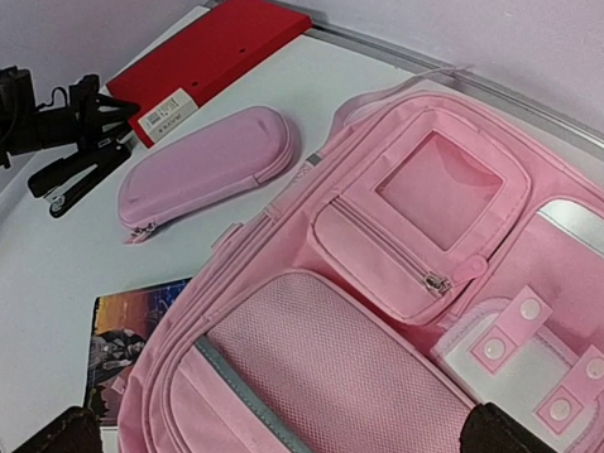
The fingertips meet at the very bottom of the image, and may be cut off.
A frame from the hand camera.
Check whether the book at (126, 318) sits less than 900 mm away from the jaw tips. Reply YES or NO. YES.
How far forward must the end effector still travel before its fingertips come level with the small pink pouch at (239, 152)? Approximately 39.2 cm.
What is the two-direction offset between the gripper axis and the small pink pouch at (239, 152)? Left: 5.1 cm; down: 6.0 cm.
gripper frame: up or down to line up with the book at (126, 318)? Down.
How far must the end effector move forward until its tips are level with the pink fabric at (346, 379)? Approximately 12.4 cm.
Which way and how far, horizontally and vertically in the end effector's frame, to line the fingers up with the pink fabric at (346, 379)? Right: 3.7 cm; down: 11.9 cm.
